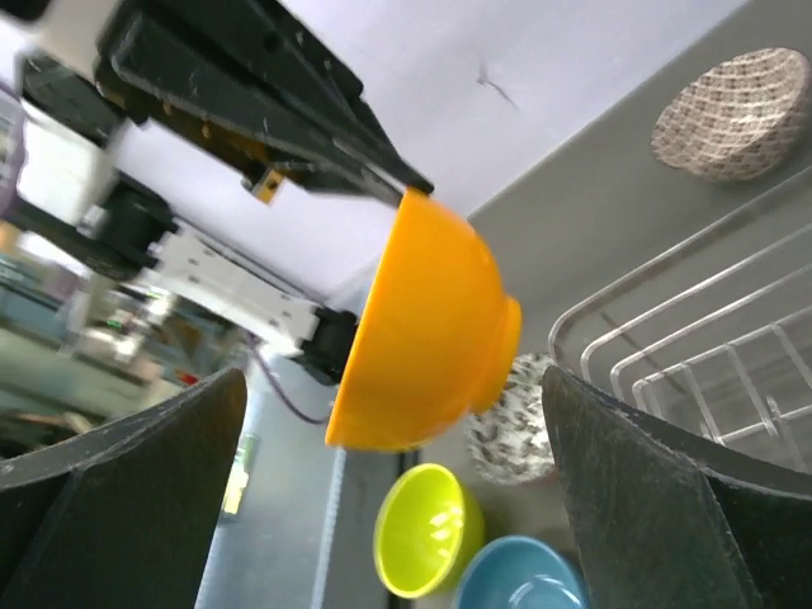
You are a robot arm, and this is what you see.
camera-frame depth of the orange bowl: 6 inches.
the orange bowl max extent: 3 inches.
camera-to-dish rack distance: 15 inches.
